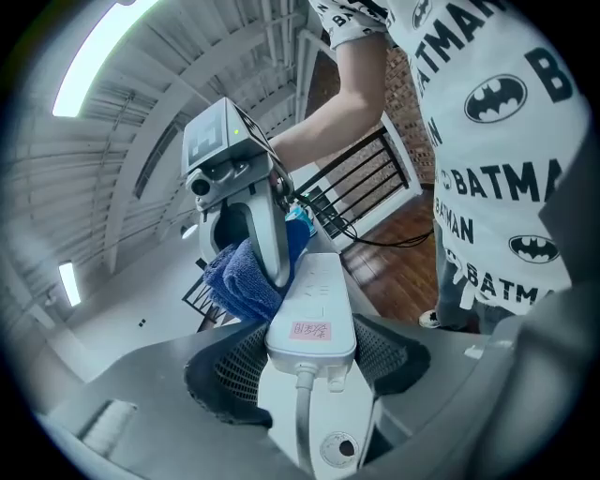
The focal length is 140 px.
Input: What's the camera depth reading for the cloth at <242, 278>? Report lengths in centimeters. Answer in JSON.
Output: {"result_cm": 8.4}
Input: What's the depth of the point at <365, 269> in this frame? Report lengths in centimeters. Answer in JSON.
Output: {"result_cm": 131.5}
Input: How far back from the lens is the power strip at <314, 305>? Report lengths in centimeters. Answer in JSON.
Output: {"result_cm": 9.9}
Input: Calculate the distance from the cloth at <242, 278> to the power strip at <314, 305>. Report lengths in centimeters. Answer in JSON.
Output: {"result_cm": 5.5}
Input: Could you estimate how far the point at <264, 240> is from the camera? Report lengths in centimeters. Answer in JSON.
Output: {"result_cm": 10.4}
Input: The point at <311, 339> or the point at <427, 200>, farther from camera? Answer in JSON.
Output: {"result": "point at <427, 200>"}
